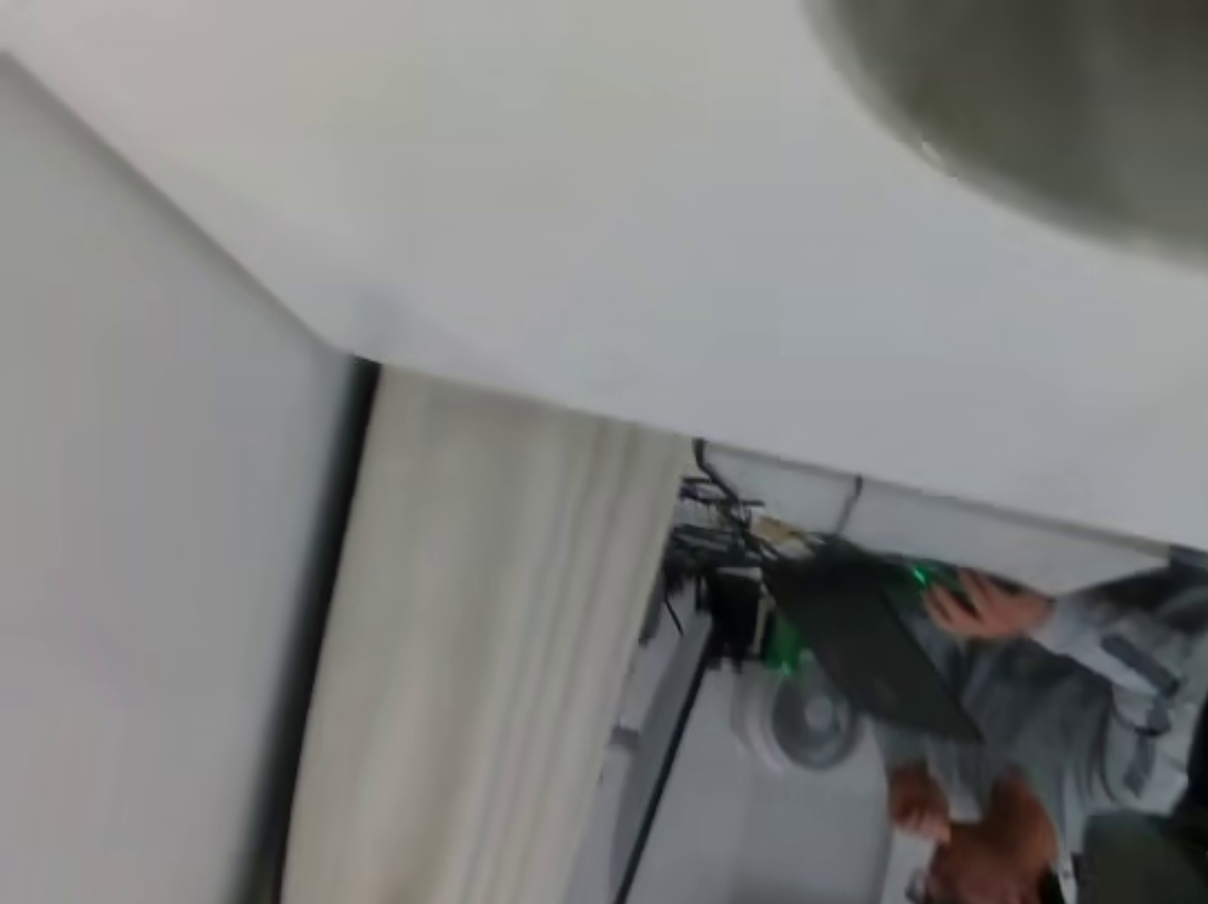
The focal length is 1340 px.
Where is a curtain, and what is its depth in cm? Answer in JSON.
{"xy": [468, 710], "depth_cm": 79.7}
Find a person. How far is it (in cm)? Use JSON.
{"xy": [998, 867], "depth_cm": 216.9}
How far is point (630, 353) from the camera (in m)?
0.601
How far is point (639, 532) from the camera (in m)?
0.871
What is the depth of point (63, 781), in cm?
60.0
